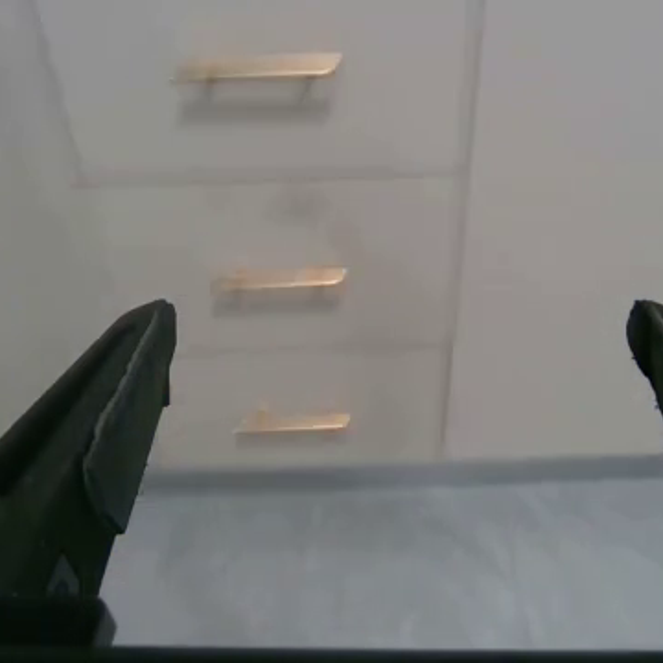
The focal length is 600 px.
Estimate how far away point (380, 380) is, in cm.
85.7
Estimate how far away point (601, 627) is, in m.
0.820
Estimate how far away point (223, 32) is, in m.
0.567
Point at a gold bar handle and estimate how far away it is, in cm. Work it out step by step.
Pixel: (288, 65)
Edge pixels: (177, 70), (337, 65)
Span in the image = √((337 − 177)² + (70 − 65)²) = 160 px
Real span ≈ 15.6 cm
Distance = focal length × real span / span in the image = 600 × 15.6 / 160 = 58.5 cm
